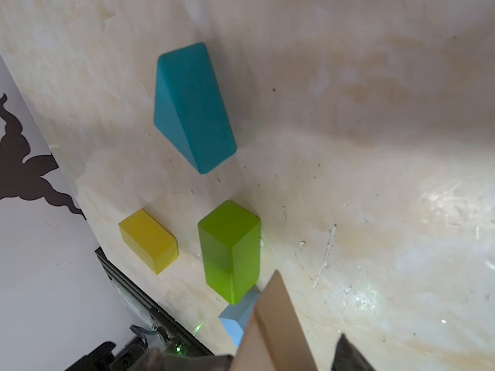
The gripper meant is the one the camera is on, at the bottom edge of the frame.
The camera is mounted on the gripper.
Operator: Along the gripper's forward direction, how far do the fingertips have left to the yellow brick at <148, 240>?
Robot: 191 mm
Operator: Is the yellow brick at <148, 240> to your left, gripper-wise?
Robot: yep
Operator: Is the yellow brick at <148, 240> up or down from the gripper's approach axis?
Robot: down
